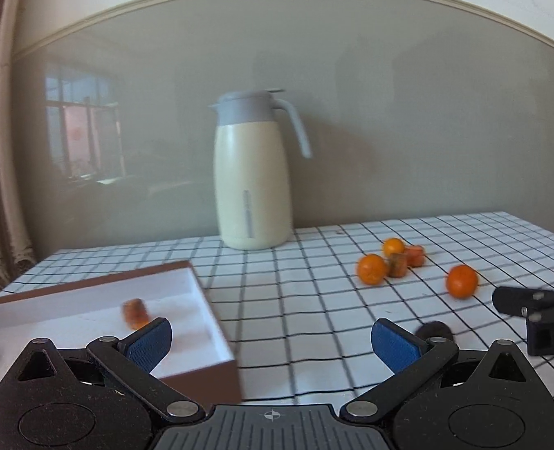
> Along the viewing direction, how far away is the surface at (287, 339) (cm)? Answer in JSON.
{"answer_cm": 28.7}
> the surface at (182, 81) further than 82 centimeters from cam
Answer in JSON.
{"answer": false}
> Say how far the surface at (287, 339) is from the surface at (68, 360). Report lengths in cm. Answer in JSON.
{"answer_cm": 23.7}
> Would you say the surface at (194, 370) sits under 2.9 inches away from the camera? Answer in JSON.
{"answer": false}
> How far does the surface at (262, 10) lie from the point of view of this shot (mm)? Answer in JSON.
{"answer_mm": 549}
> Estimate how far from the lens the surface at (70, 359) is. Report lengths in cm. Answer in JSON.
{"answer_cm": 7.5}
